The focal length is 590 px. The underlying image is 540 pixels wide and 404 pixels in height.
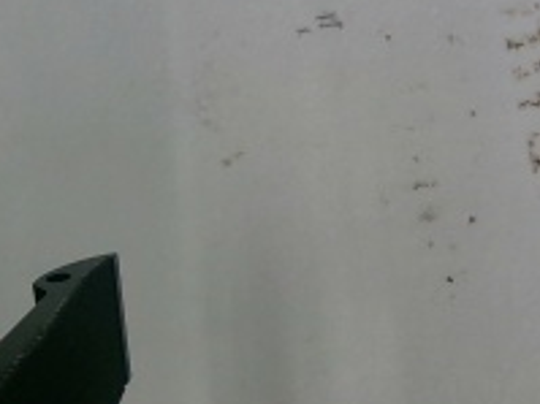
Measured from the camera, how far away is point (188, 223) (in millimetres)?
197

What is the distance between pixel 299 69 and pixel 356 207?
5.2cm

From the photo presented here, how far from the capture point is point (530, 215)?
0.20m

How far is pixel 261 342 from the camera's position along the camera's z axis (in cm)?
19.0

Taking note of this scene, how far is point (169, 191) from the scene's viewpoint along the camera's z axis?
0.651 feet

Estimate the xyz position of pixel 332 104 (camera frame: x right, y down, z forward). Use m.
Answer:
(0.022, -0.033, 0.205)

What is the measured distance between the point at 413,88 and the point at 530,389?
0.11m

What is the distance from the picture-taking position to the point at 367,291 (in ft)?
0.63

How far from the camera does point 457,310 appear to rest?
0.19m

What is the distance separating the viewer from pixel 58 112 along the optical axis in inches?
7.99

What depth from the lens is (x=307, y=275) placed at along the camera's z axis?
194 mm

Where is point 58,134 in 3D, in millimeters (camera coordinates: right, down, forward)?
(-70, -22, 202)

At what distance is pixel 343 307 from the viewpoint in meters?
0.19

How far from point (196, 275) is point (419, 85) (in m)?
0.10

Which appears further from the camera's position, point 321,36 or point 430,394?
point 321,36

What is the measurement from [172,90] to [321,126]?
52mm

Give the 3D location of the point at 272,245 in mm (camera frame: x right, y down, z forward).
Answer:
(1, 15, 196)

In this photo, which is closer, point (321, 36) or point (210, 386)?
point (210, 386)

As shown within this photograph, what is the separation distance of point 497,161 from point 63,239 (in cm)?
14.9

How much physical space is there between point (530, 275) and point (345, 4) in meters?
0.11
